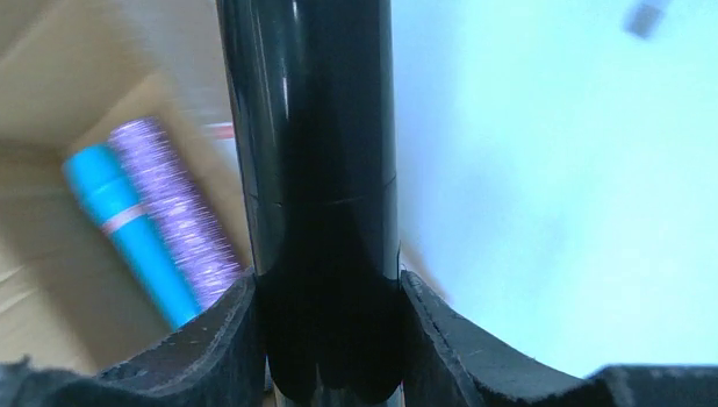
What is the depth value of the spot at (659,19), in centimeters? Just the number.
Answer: 41.4
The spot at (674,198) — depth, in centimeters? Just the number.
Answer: 38.5
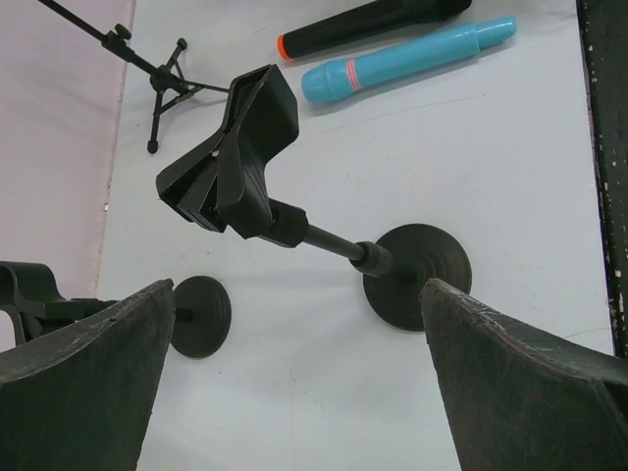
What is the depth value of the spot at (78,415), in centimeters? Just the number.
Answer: 8.4
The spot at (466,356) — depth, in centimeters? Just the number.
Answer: 11.1
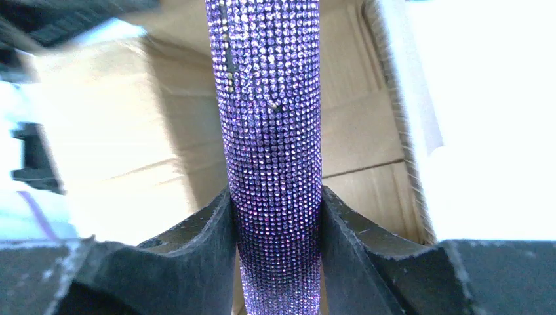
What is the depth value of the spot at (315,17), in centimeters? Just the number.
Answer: 9.2
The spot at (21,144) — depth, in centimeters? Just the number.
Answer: 29.8
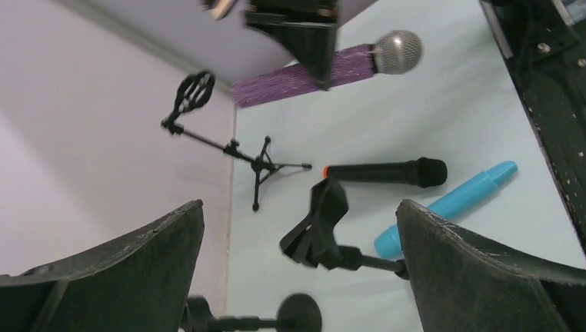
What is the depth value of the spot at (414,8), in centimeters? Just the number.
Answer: 67.6
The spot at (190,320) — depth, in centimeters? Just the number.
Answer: 48.3
